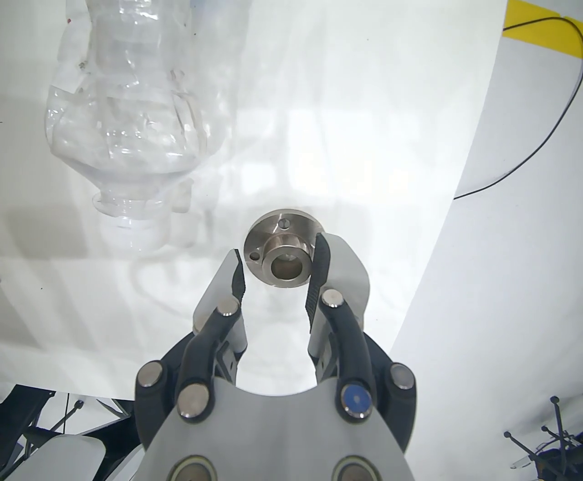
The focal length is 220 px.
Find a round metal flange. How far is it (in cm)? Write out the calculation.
Pixel: (278, 249)
Edges: (269, 284), (292, 209)
Size in pixels = sqrt((292 - 269)**2 + (284 - 209)**2) = 78 px
Real size ~ 4.5 cm
Depth = focal length * real size / size in pixels = 220 * 4.5 / 78 = 12.7 cm
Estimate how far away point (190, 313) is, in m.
0.185
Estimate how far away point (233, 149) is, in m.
0.125
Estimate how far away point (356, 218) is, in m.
0.143
